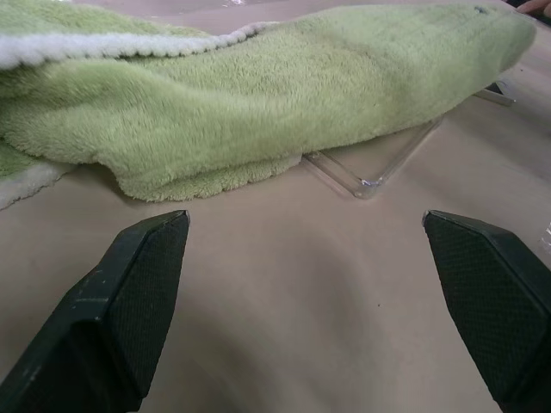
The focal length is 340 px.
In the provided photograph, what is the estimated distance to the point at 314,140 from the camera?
156 millimetres

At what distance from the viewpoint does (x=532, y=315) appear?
60 millimetres

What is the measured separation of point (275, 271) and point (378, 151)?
0.333ft

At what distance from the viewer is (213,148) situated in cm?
12.9

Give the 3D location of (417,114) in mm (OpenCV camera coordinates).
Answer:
(77, -51, 184)

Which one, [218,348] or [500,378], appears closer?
[500,378]

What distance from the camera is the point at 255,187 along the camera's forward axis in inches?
6.01

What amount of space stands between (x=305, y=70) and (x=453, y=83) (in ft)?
0.329

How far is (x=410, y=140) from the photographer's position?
212mm

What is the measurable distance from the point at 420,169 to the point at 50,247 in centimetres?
18.2

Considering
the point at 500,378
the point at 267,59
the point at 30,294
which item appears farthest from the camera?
the point at 267,59

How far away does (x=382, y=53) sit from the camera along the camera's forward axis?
0.159 meters

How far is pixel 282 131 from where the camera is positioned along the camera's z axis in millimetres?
139

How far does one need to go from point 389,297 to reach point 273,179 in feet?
0.235

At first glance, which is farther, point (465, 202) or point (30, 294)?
point (465, 202)

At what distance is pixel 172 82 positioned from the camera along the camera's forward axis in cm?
11.6

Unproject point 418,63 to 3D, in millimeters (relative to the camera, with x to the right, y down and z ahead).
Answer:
(69, -70, 163)

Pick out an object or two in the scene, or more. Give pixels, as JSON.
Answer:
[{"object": "clear plastic phone case", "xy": [371, 167]}]
